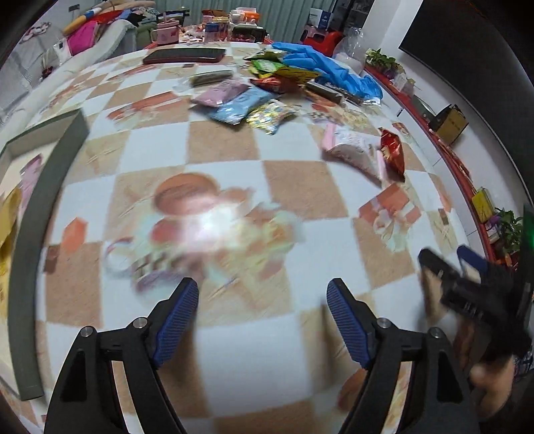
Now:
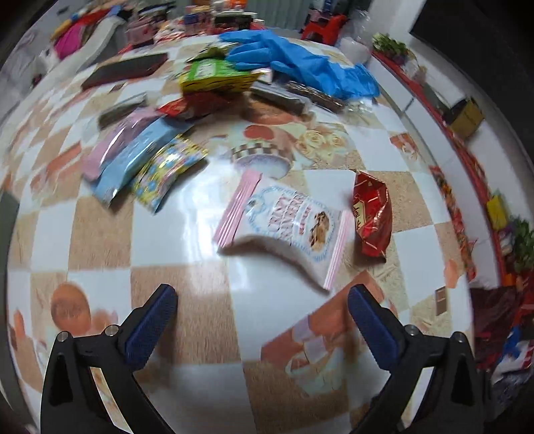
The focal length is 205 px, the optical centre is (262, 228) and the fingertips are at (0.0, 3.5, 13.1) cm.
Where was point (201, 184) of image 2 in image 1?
[297, 125]
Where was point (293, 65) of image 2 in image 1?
[330, 72]
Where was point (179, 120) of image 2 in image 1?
[269, 91]
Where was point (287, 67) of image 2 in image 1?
[326, 73]
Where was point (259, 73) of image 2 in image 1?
[318, 73]
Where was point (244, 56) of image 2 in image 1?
[295, 61]
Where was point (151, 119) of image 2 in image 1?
[248, 85]
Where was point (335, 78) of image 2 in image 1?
[355, 84]
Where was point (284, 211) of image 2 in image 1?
[354, 139]
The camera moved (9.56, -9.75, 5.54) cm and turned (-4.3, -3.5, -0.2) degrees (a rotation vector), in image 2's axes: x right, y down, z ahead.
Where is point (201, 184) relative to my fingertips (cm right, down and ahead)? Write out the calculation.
Match in image 1: (297, 125)
Lens distortion: too large to triangulate
Depth by eye: about 13.9 cm
Right of the camera: about -4.3 cm
Down from the camera: about -3.1 cm
From the fingertips = (right, down, depth) - fingertips = (-4.3, -3.1, 13.9) - (0.0, 3.5, 13.1) = (-4.3, -6.6, 0.8) cm
Between the fingers? no
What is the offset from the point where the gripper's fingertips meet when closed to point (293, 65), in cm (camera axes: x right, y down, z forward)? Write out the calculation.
Match in image 1: (330, 72)
Lens distortion: too large to triangulate
Depth by eye: about 17.6 cm
Right of the camera: about 3.5 cm
Down from the camera: about -18.3 cm
From the fingertips = (right, down, depth) - fingertips = (3.5, -18.3, 17.6) - (0.0, 3.5, 13.1) = (3.5, -21.8, 4.5) cm
Between the fingers? no
